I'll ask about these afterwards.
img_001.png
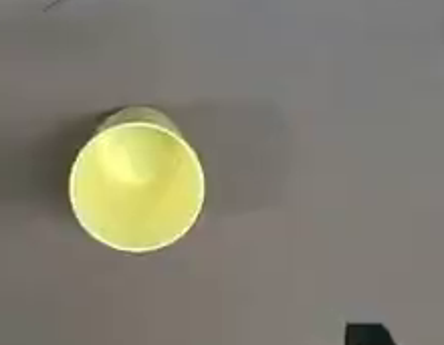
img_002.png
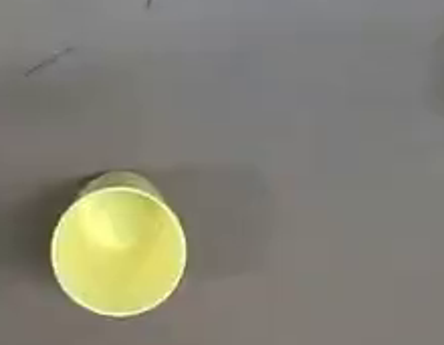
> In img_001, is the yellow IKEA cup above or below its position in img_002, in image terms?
above
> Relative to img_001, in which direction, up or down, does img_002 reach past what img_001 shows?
up
